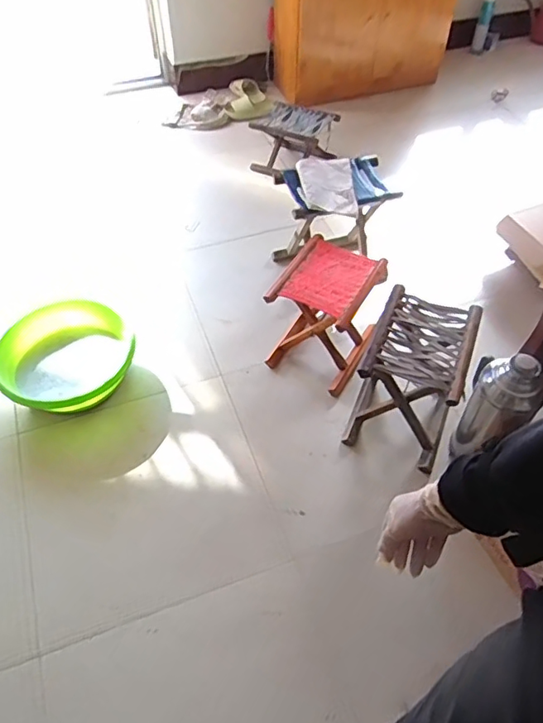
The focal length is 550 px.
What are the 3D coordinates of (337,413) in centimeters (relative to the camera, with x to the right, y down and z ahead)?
(20.0, 15.7, 167.6)

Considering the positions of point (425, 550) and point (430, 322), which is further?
point (430, 322)

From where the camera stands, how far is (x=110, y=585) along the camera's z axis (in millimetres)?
1357

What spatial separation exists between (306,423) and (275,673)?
0.669m

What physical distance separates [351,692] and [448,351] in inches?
32.20

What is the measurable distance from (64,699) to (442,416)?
45.96 inches

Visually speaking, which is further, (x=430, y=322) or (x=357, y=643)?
(x=430, y=322)

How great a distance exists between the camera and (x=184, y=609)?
4.322 feet

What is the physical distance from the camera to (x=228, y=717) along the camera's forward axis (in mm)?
1179

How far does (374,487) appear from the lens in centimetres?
148.4

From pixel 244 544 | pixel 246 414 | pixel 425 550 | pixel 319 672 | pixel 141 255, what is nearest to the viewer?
pixel 425 550

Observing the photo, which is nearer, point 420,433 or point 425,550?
point 425,550

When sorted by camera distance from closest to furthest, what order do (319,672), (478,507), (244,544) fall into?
1. (478,507)
2. (319,672)
3. (244,544)

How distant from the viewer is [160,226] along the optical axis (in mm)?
2371

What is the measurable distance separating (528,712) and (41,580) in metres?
1.234

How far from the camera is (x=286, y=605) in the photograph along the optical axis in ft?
4.345

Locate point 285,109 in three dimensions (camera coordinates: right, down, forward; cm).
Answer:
(6.9, -120.3, 263.6)

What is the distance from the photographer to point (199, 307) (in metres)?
1.908

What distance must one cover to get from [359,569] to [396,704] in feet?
0.939

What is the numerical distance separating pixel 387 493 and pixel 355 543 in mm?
164

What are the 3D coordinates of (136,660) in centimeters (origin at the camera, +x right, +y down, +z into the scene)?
(-30.4, 67.2, 124.0)

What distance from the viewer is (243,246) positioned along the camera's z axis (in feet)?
7.062

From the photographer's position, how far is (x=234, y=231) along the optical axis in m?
2.338
